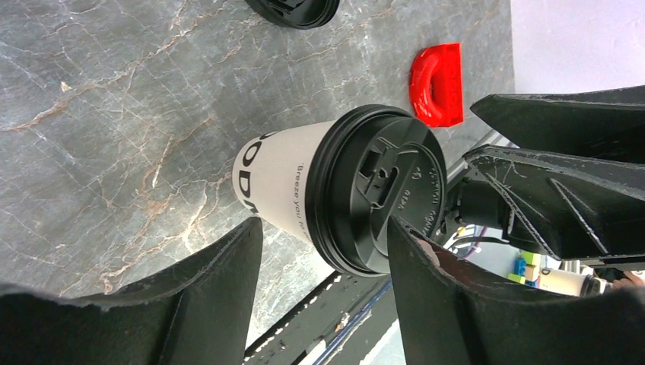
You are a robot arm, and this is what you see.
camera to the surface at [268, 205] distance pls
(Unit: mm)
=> 186 mm
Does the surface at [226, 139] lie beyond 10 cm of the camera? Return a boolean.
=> true
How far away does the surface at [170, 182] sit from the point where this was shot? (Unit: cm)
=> 20.5 cm
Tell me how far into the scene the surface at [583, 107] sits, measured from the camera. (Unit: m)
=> 0.155 m
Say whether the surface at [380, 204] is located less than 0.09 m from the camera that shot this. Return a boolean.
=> false
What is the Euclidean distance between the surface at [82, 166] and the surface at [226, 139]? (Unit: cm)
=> 8.4 cm
